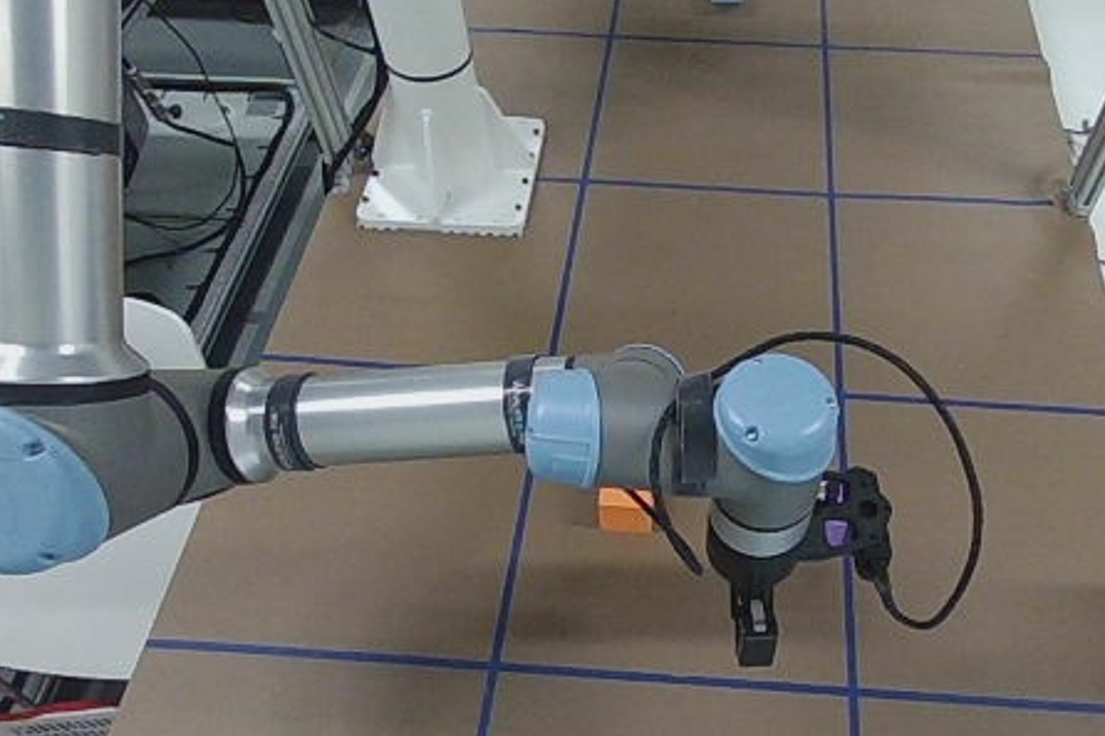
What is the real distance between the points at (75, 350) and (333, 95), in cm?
90.2
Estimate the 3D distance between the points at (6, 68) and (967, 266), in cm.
118.5
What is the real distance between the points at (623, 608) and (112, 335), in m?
0.62
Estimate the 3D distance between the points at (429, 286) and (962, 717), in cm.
91.7
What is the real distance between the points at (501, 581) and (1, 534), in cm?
57.0
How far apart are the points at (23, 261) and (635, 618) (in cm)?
69.2
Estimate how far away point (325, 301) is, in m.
1.33
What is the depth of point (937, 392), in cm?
124.5
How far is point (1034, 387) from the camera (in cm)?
124.7
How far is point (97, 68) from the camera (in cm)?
56.5
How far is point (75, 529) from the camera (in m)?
0.57
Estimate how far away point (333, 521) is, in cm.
112.5
